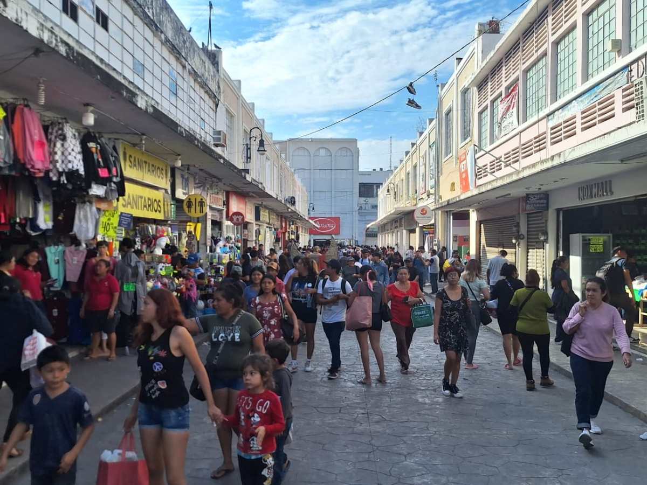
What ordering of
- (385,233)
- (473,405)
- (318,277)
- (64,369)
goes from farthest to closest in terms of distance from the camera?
(385,233)
(318,277)
(473,405)
(64,369)

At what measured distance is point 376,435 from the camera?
553 centimetres

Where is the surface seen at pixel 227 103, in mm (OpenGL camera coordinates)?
(-3509, 5082, -20078)

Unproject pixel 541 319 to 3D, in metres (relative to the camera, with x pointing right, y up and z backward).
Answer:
(2.79, -0.99, -7.06)

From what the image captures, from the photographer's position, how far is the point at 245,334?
455 centimetres

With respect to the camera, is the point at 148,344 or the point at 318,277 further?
the point at 318,277

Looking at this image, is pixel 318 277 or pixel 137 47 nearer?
pixel 318 277

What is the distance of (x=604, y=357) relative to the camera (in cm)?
529

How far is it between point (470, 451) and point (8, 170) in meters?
5.66

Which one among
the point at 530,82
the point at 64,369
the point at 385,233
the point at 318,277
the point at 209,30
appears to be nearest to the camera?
the point at 64,369

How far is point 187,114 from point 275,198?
9864mm

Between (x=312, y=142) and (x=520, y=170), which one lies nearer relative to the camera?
(x=520, y=170)

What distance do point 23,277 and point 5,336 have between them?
2596 millimetres

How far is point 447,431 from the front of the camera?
566cm

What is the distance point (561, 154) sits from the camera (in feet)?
33.3

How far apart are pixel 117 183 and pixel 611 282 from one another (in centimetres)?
848

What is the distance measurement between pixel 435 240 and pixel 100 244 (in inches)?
875

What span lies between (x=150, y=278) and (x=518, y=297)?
6.40m

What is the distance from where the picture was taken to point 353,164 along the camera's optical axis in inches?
2694

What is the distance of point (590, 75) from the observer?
1198cm

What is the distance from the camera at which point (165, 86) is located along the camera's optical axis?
42.9 ft

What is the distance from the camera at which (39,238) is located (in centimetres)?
845

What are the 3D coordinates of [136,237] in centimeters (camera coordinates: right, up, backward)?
(-371, 10, -1093)
